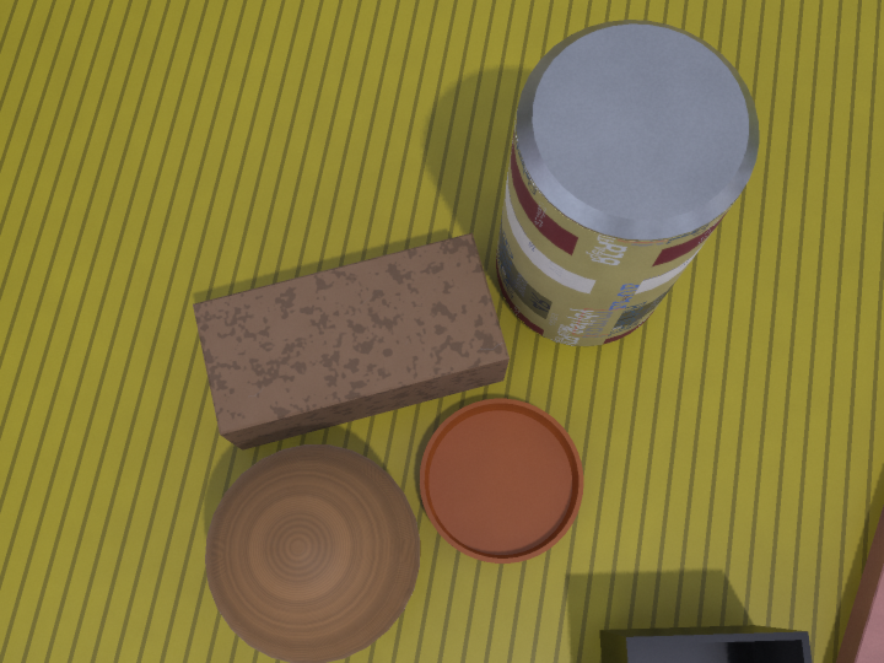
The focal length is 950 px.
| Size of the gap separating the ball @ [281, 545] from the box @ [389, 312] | 0.4 inches |
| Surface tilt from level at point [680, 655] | 0 degrees |
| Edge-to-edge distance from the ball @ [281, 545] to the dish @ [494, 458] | 0.4 inches |
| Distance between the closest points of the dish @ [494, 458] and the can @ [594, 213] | 1.1 inches |
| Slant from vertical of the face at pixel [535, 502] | 90 degrees |
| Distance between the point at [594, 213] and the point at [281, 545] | 5.2 inches |
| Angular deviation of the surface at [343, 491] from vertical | 53 degrees |
